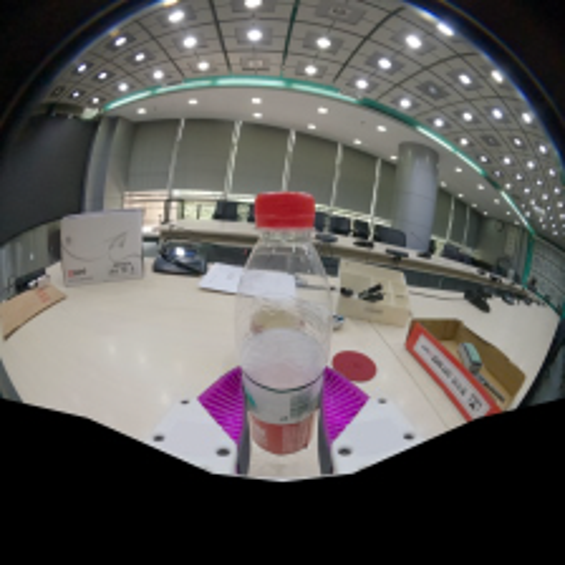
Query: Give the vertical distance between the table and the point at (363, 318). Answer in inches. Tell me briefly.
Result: Its height is 0 inches.
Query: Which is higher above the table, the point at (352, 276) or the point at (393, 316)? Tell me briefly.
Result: The point at (352, 276) is higher.
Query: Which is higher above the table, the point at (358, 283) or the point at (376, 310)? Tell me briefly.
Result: The point at (358, 283) is higher.
